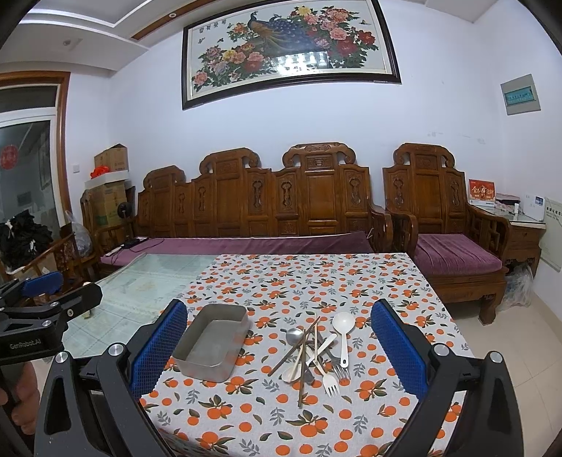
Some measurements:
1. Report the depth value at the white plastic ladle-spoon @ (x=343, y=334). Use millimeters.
The white plastic ladle-spoon @ (x=343, y=334) sits about 445mm away.
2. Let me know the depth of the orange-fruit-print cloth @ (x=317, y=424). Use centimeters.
That's 26cm.
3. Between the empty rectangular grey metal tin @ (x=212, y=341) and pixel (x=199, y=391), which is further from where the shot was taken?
My answer is the empty rectangular grey metal tin @ (x=212, y=341).
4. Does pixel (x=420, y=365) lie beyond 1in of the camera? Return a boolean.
true
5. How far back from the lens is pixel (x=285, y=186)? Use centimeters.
162cm or so.
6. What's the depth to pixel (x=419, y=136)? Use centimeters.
It's roughly 135cm from the lens.
